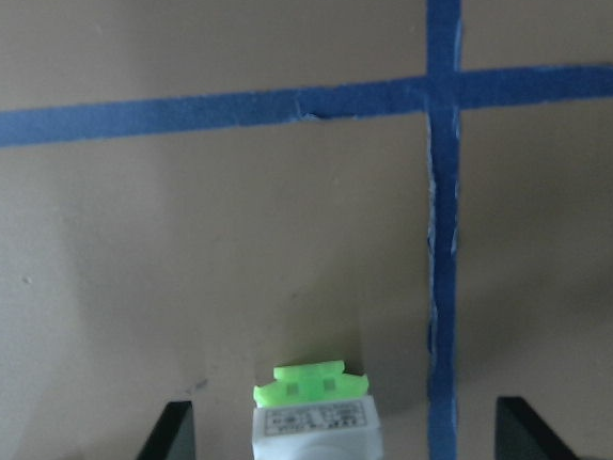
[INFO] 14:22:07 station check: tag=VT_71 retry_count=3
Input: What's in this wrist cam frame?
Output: A grey surface marked with crossing lines of blue tape, with a small green and whitish-grey object at the bottom between two dark gripper tips.
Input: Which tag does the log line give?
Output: The tag in the log line is VT_71.
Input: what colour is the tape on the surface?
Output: Dark blue
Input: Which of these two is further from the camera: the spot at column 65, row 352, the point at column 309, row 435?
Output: The spot at column 65, row 352
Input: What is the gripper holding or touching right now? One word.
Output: Nothing
